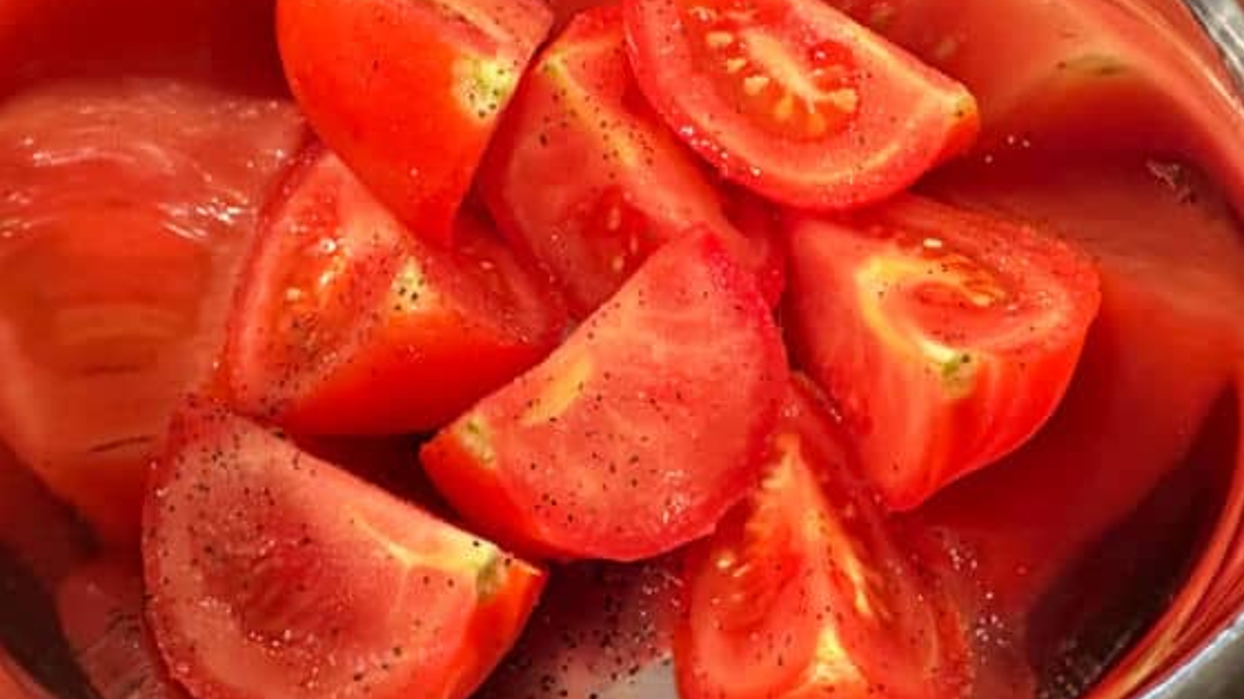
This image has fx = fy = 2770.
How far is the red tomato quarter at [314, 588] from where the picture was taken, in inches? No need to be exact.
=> 14 in.
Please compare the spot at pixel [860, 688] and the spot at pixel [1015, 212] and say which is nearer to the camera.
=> The spot at pixel [860, 688].
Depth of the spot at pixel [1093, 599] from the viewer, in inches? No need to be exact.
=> 15 in.
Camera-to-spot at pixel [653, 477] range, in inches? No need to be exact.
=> 15 in.
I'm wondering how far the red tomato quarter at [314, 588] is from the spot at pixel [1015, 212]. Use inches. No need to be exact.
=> 5 in.
